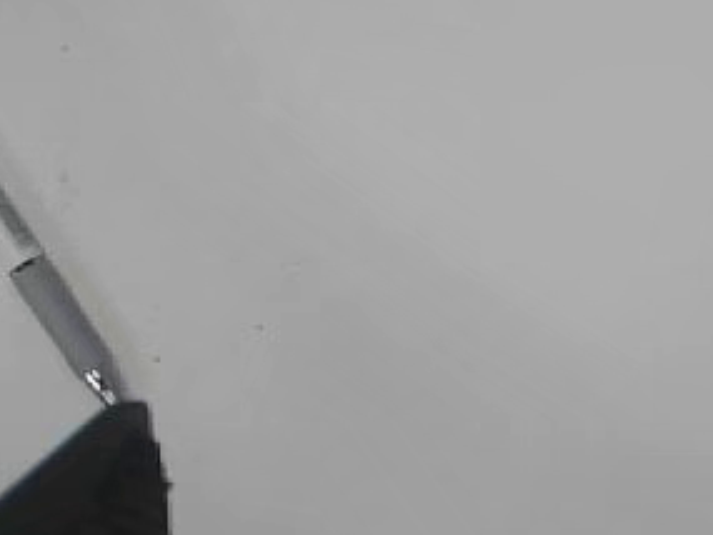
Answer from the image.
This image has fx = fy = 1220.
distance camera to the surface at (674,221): 411 mm.
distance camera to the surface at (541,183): 411 mm.
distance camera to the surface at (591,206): 411 mm.
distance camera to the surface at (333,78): 413 mm.
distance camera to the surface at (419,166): 411 mm.
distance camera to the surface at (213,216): 409 mm.
